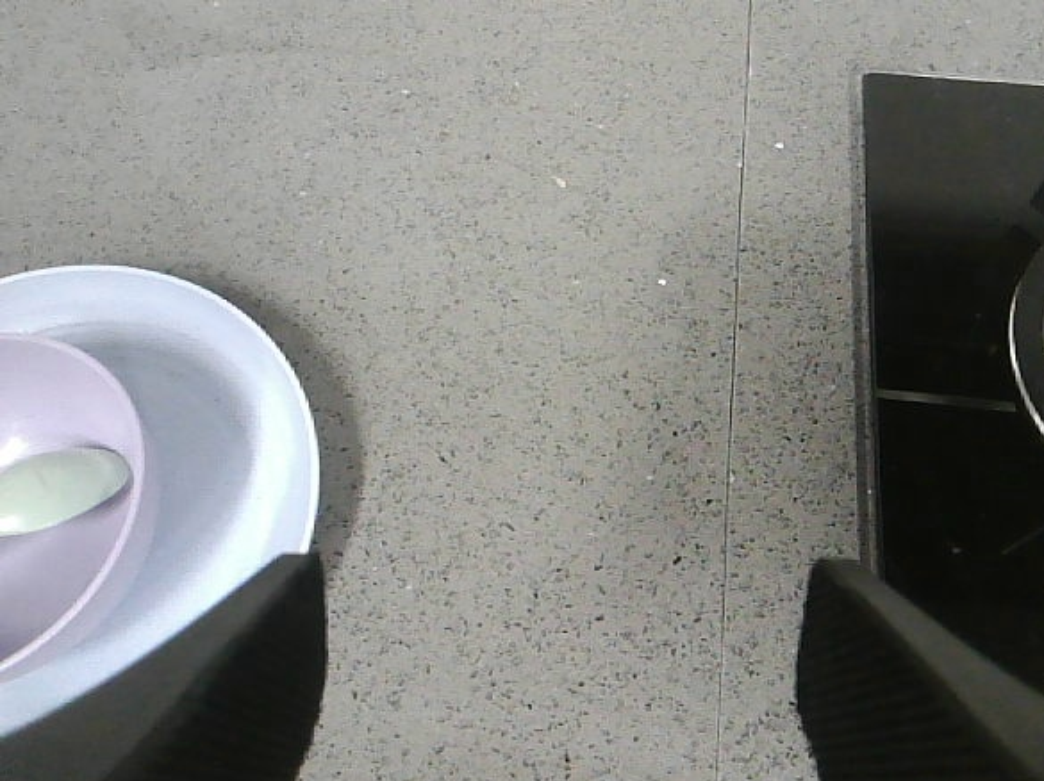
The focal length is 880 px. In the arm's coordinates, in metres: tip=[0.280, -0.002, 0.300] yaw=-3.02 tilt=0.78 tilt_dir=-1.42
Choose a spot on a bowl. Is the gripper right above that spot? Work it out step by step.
Bowl: at (65, 575)
Where the gripper would land: (577, 723)
Error right in the picture: about -0.201 m
Error up in the picture: about 0.054 m
Picture right, in the arm's axes = (cos(yaw), sin(yaw)) = (cos(-3.02), sin(-3.02)) = (-0.993, -0.121)
Picture up, in the arm's axes = (-sin(yaw), cos(yaw)) = (0.121, -0.993)
Move = error right * picture right + error up * picture up = -0.201 * (-0.993, -0.121) + 0.054 * (0.121, -0.993) = (0.206, -0.029) m
New position = tip + move = (0.280, -0.002) + (0.206, -0.029) = (0.486, -0.031) m
Distance to move = sqrt(0.206^2 + (-0.029)^2) = 0.208 m
Lined up (within 0.02 m)? 0.208 >= 0.02, so no
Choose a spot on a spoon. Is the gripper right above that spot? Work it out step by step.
Spoon: at (49, 489)
Where the gripper would land: (577, 723)
Error right in the picture: about -0.201 m
Error up in the picture: about 0.081 m
Picture right, in the arm's axes = (cos(yaw), sin(yaw)) = (cos(-3.02), sin(-3.02)) = (-0.993, -0.121)
Picture up, in the arm's axes = (-sin(yaw), cos(yaw)) = (0.121, -0.993)
Move = error right * picture right + error up * picture up = -0.201 * (-0.993, -0.121) + 0.081 * (0.121, -0.993) = (0.209, -0.056) m
New position = tip + move = (0.280, -0.002) + (0.209, -0.056) = (0.489, -0.058) m
Distance to move = sqrt(0.209^2 + (-0.056)^2) = 0.216 m
Lined up (within 0.02 m)? 0.216 >= 0.02, so no
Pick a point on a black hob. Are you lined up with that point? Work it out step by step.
Black hob: at (961, 152)
Where the gripper would land: (577, 723)
Error right in the picture: about 0.194 m
Error up in the picture: about 0.278 m
Picture right, in the arm's axes = (cos(yaw), sin(yaw)) = (cos(-3.02), sin(-3.02)) = (-0.993, -0.121)
Picture up, in the arm's axes = (-sin(yaw), cos(yaw)) = (0.121, -0.993)
Move = error right * picture right + error up * picture up = 0.194 * (-0.993, -0.121) + 0.278 * (0.121, -0.993) = (-0.159, -0.300) m
New position = tip + move = (0.280, -0.002) + (-0.159, -0.300) = (0.121, -0.302) m
Distance to move = sqrt((-0.159)^2 + (-0.300)^2) = 0.340 m
Lined up (within 0.02 m)? 0.340 >= 0.02, so no
